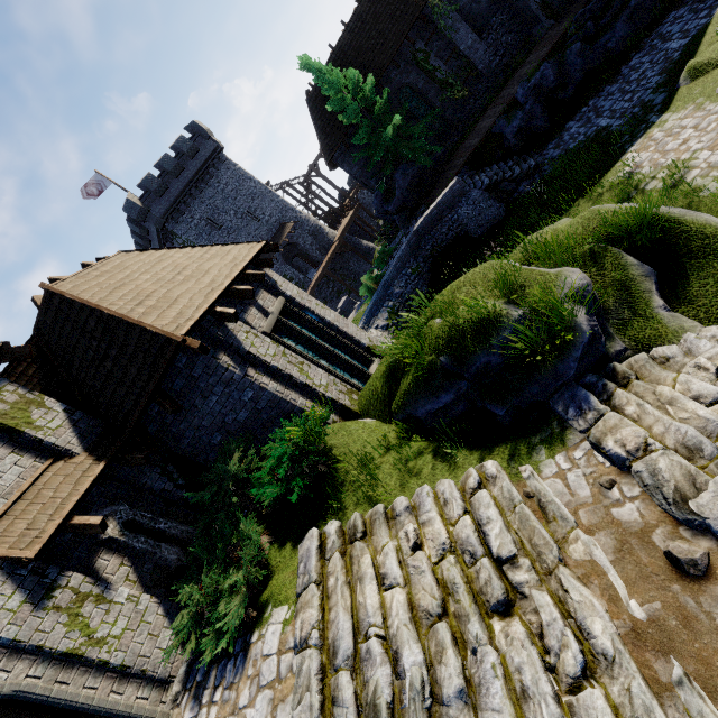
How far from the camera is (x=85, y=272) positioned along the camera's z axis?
29.7 feet

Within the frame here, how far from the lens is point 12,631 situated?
16.6 feet

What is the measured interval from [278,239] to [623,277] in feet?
114

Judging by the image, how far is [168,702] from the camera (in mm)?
5523

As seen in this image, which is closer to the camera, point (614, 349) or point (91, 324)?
point (614, 349)

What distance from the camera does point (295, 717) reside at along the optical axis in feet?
12.3

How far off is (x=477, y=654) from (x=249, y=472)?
16.8 feet

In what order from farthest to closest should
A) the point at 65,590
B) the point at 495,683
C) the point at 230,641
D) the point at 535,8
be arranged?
the point at 535,8
the point at 65,590
the point at 230,641
the point at 495,683

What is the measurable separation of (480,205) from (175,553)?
17.0 m

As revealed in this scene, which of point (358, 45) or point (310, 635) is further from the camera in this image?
point (358, 45)

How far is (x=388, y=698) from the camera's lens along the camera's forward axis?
3492mm

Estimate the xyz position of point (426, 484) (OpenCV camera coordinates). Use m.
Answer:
(1.10, 2.03, 5.84)

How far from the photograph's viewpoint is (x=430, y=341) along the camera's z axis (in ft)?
22.5

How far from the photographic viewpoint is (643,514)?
12.6 ft

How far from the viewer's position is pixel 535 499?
186 inches

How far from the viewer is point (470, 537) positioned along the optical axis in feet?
14.8

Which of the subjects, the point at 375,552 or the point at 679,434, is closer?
the point at 679,434

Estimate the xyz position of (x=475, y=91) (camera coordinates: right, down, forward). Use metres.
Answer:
(7.07, -16.29, 21.86)

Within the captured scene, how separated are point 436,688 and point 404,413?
4.21 m

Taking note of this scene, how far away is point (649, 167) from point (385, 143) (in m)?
12.8

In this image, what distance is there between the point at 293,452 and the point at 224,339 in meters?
3.02

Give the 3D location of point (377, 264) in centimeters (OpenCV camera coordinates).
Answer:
(127, -651, 2464)

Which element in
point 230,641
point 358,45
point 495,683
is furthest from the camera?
point 358,45
